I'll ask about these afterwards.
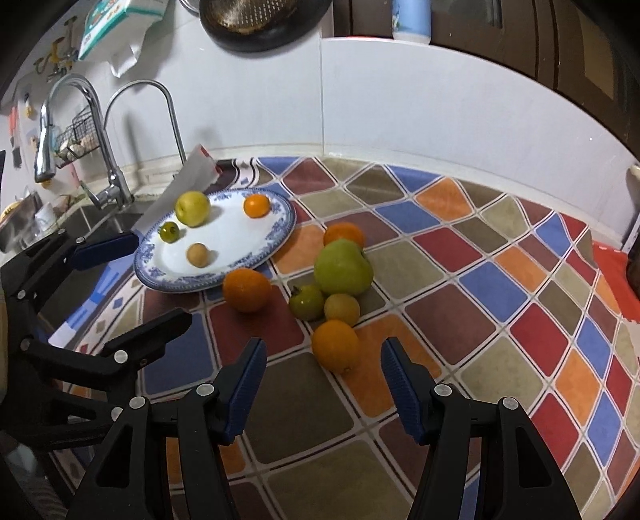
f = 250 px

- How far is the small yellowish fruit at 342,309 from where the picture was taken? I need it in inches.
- about 7.0 inches
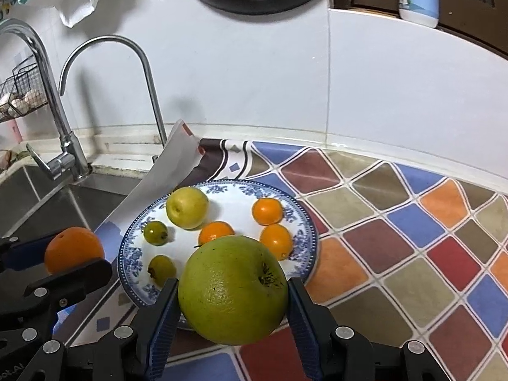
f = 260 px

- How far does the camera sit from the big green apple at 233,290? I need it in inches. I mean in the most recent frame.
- about 3.6 inches
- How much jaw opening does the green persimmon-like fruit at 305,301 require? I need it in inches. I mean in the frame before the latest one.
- about 1.1 inches
